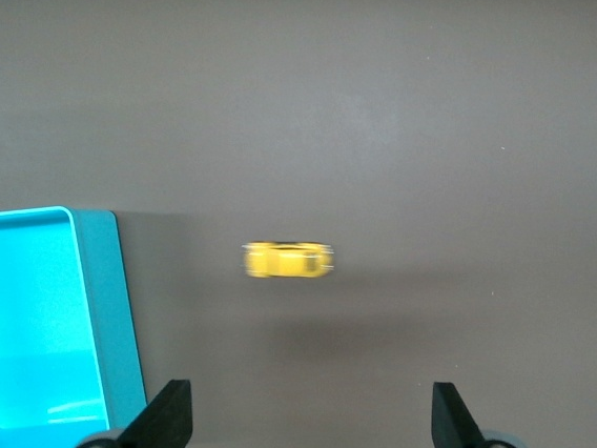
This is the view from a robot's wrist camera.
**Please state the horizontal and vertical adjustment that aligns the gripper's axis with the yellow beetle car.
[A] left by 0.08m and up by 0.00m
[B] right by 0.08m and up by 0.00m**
A

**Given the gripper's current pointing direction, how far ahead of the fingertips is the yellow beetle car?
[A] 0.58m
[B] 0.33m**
B

